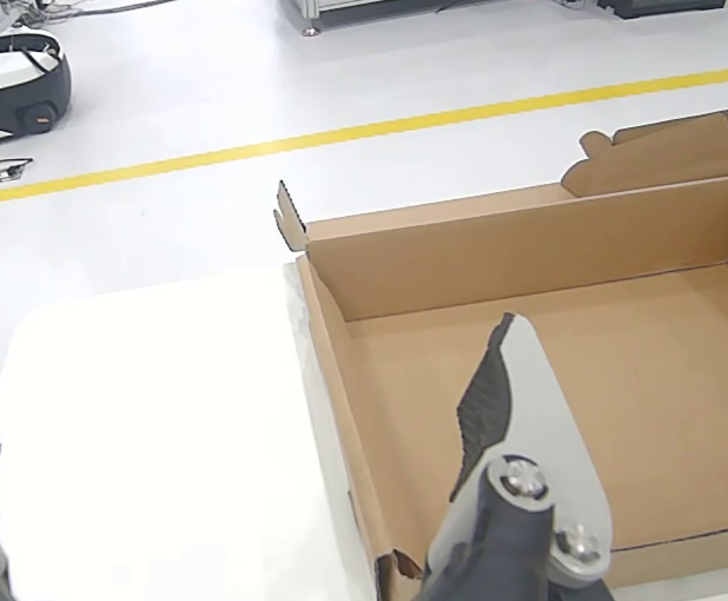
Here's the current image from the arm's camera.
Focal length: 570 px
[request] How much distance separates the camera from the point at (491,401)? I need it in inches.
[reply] 4.4 in
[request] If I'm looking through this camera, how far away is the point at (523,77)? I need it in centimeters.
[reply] 236.9 cm
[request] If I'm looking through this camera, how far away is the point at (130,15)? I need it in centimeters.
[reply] 326.2 cm
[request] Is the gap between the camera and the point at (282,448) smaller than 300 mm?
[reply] no
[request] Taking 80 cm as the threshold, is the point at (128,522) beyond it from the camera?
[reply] no
